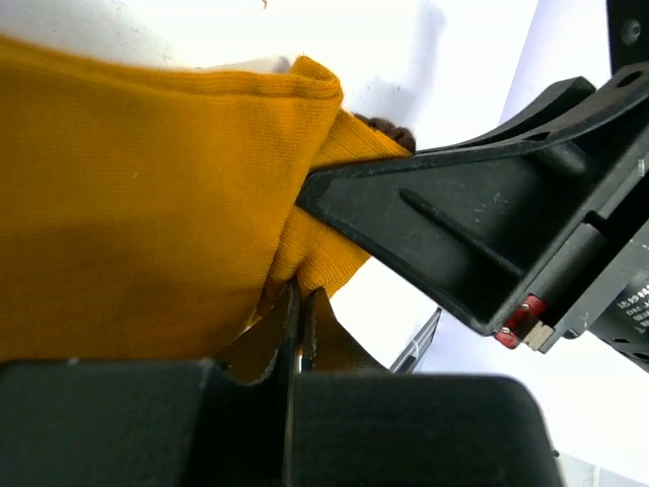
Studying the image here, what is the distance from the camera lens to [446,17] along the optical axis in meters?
0.251

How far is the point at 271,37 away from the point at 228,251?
6.6 centimetres

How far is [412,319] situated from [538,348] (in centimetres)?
38.5

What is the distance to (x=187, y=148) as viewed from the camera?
0.320 feet

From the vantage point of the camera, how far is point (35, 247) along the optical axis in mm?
77

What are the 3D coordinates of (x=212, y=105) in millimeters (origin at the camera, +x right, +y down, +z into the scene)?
(-28, -35, 99)

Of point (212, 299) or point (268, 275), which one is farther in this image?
point (268, 275)

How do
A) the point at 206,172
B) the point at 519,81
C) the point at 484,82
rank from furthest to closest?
the point at 519,81 → the point at 484,82 → the point at 206,172

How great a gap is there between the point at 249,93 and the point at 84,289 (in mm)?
64

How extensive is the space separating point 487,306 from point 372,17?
0.421ft

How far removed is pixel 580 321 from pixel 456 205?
0.055m

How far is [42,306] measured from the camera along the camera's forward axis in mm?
82

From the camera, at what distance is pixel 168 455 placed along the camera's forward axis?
31 millimetres

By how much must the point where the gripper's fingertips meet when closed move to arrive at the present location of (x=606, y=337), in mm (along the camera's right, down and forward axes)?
(120, 19, 9)

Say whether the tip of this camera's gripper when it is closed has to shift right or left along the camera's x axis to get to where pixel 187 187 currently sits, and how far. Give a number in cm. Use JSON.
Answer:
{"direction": "left", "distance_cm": 2.9}

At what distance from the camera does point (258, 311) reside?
0.148 meters

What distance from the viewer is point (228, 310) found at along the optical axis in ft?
0.428

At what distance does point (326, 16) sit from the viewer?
140 millimetres

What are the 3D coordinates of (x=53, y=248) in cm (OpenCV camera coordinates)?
(-5.5, 0.0, 8.0)

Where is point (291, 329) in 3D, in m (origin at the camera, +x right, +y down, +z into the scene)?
(-0.008, 0.021, 0.099)

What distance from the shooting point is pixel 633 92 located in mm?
115

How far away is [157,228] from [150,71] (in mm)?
36

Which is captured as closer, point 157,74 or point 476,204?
point 157,74

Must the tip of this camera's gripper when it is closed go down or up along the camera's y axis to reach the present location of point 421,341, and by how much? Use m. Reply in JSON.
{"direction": "down", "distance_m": 0.138}

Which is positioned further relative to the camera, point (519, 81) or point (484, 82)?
point (519, 81)

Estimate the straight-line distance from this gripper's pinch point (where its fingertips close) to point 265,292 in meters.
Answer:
0.016

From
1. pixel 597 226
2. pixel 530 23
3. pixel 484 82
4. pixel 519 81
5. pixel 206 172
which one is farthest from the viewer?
pixel 519 81
